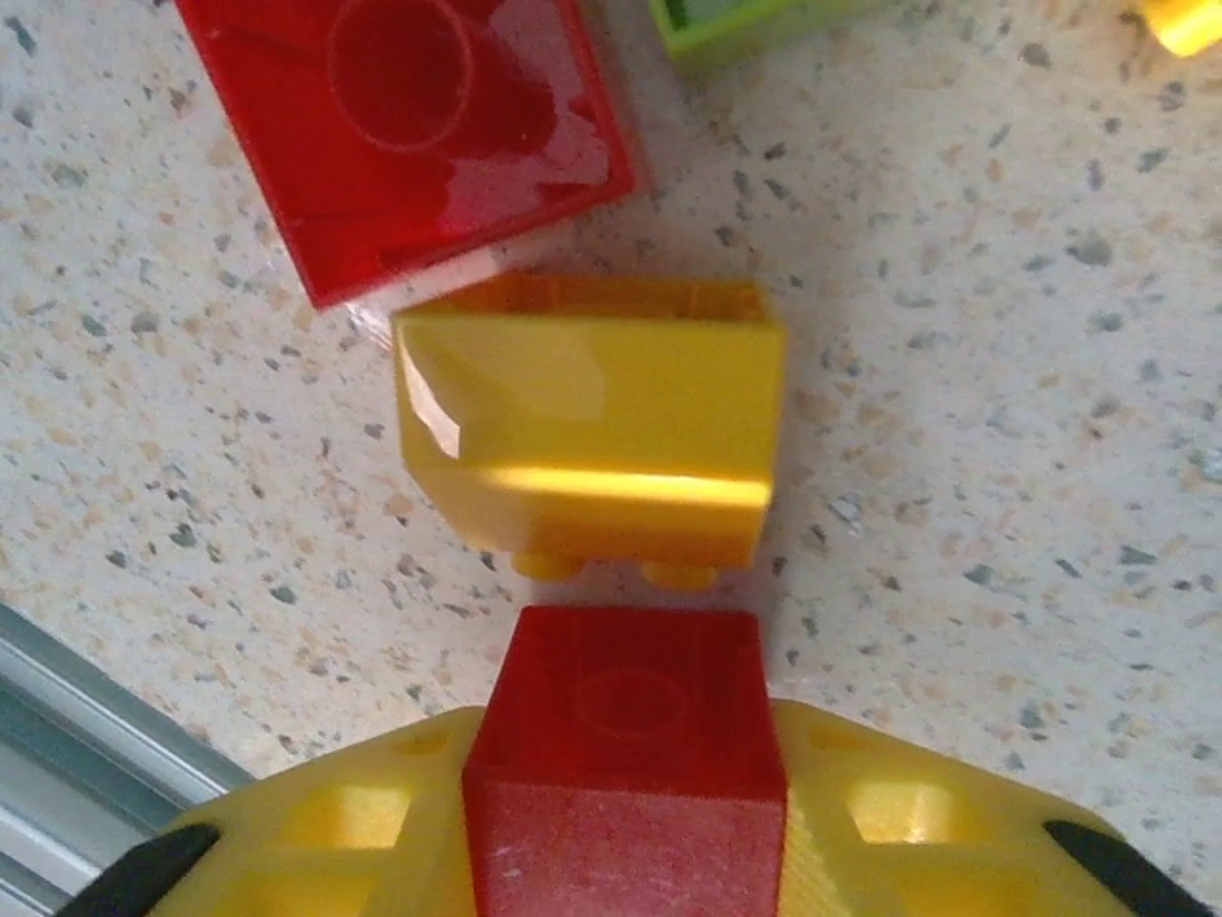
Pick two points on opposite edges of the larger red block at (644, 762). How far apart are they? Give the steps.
Actual size ~ 3.0 cm
Opposite edges: (468, 762), (779, 762)
Size in pixels = 779 - 468 = 311 px
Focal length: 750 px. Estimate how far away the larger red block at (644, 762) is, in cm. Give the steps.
Depth = focal length * actual size / size in pixels = 750 * 3.0 / 311 = 7.2 cm
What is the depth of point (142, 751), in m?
0.124
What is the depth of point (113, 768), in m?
0.127
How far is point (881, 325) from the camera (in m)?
0.085
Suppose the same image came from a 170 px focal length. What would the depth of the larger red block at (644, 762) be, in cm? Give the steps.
Depth = focal length * actual size / size in pixels = 170 * 3.0 / 311 = 1.6 cm
